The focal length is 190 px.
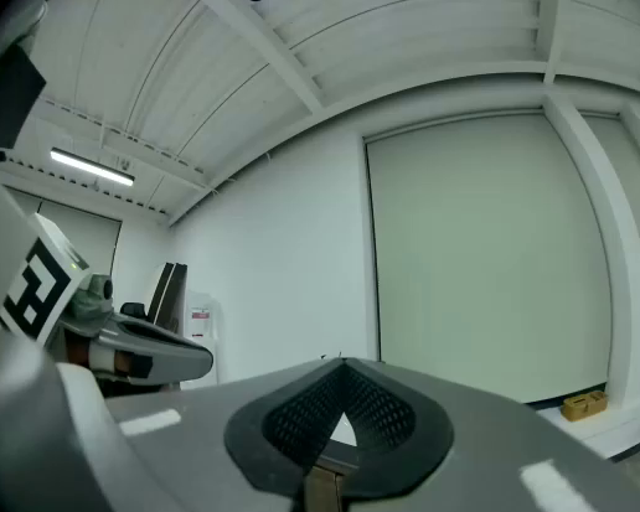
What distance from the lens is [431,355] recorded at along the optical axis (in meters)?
0.854

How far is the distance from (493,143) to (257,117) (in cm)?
191.4

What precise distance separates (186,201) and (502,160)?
12.322 feet

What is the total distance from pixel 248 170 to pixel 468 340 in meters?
2.498

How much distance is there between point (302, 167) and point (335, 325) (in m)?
1.259

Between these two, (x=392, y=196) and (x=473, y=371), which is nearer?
(x=473, y=371)

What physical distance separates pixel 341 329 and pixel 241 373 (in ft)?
3.550

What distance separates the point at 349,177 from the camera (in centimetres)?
122.2

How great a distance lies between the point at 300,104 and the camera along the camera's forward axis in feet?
4.553

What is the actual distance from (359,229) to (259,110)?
143.3cm

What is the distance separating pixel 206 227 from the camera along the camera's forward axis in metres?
2.311

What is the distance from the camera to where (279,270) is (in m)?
1.369

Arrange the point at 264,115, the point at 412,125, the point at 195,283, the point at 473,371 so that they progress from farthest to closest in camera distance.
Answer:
the point at 195,283
the point at 264,115
the point at 412,125
the point at 473,371

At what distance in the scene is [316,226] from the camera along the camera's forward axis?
4.166 ft

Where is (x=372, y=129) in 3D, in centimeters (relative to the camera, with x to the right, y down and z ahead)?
(39.2, -103.0, 132.4)

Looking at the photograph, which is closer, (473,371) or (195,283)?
(473,371)

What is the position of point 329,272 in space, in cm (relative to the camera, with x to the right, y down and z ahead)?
(5.6, 9.8, 113.4)

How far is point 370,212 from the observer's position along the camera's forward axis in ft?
4.054

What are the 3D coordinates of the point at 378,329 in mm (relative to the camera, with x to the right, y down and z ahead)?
(358, 454, 1059)

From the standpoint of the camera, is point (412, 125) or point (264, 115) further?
point (264, 115)

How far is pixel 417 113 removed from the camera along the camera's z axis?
1108mm

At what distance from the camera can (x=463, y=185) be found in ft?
3.058

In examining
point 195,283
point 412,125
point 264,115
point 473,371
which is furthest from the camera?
point 195,283
